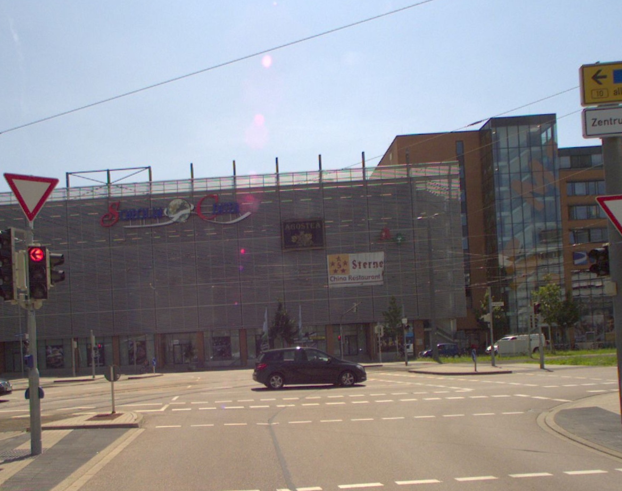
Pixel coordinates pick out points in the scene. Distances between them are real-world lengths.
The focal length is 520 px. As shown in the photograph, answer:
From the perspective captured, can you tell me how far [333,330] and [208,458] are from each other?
6007 centimetres

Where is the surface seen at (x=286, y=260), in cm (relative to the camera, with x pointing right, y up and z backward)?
(-338, -187, -6471)

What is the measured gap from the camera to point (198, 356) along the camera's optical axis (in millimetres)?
61644

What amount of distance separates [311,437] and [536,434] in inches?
149

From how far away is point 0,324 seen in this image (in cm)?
5932

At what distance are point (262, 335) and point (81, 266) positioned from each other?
2420 centimetres

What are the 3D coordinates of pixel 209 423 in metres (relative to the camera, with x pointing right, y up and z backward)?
(-2.16, -3.68, -10.29)

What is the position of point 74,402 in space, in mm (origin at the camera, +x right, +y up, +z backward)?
(-7946, -5065, -15707)

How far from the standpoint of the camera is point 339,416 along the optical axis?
11.4m

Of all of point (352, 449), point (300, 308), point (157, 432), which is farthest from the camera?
point (300, 308)

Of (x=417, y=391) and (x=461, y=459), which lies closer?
(x=461, y=459)

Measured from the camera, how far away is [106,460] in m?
6.62

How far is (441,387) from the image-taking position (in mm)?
18080

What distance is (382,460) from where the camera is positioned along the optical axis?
677cm

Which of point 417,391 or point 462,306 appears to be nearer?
point 417,391

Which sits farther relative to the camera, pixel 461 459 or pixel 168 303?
pixel 168 303

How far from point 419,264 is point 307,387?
49116 mm

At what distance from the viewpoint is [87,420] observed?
10.3 metres

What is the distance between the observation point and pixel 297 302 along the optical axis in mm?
63843

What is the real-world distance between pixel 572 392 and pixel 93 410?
13647 millimetres

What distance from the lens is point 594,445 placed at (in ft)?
26.4

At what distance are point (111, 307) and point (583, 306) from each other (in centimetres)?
6132

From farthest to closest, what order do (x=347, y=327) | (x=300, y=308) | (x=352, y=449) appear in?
(x=347, y=327), (x=300, y=308), (x=352, y=449)
